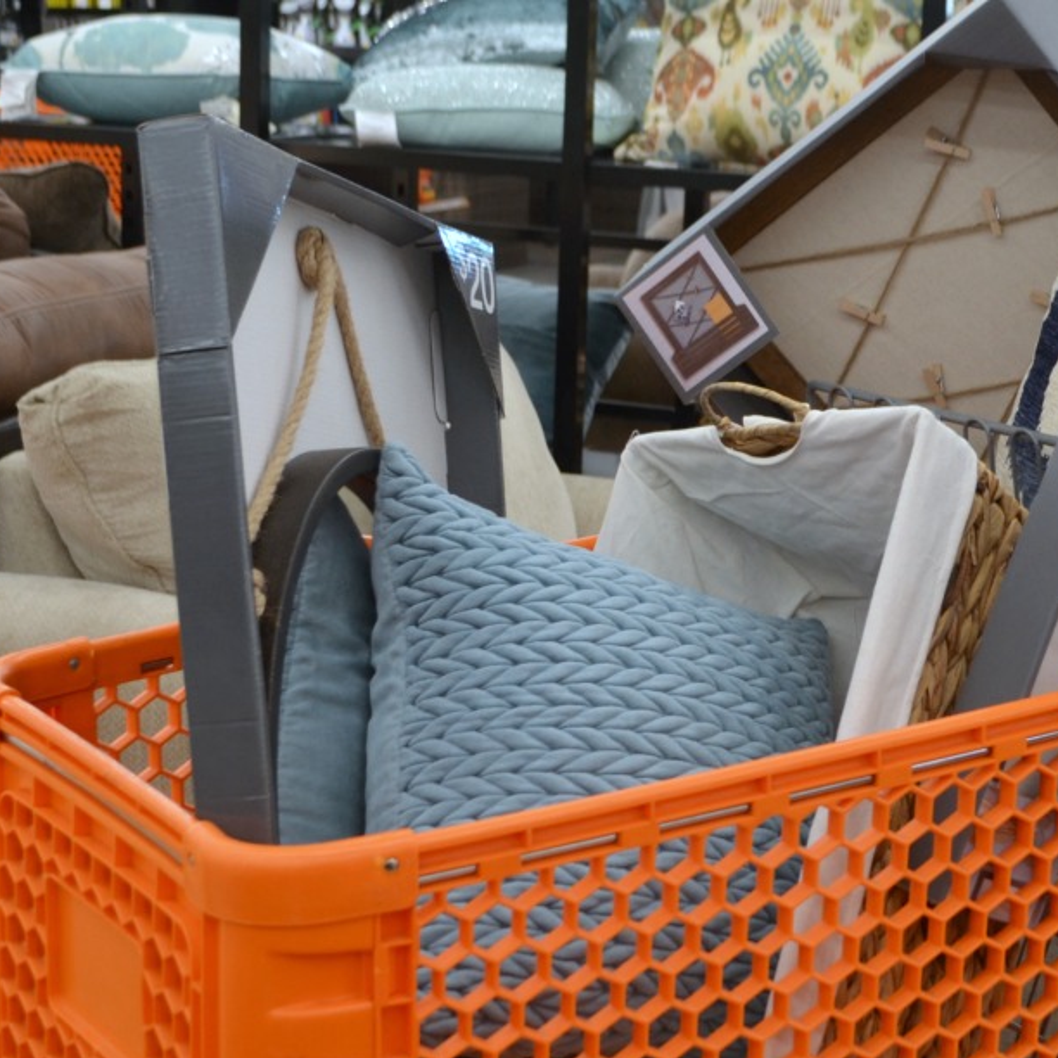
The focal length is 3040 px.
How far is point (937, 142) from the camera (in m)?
2.416
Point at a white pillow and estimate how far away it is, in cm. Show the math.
Pixel: (173, 70)
Endpoints: (7, 61), (351, 73)
Apparent span = sqrt((351 - 7)^2 + (73 - 61)^2) = 344 px
Physical span ≈ 47.9 cm
Distance from the camera = focal length * physical span / apparent span = 3040 * 47.9 / 344 = 423.3 cm
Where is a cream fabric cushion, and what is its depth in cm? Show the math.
Pixel: (130, 471)
Endpoints: (30, 471), (562, 476)
Apparent span = sqrt((562 - 30)^2 + (476 - 471)^2) = 532 px
Physical span ≈ 54.5 cm
Distance from the camera = focal length * physical span / apparent span = 3040 * 54.5 / 532 = 311.4 cm
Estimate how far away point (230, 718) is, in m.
1.741
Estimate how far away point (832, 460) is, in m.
2.009
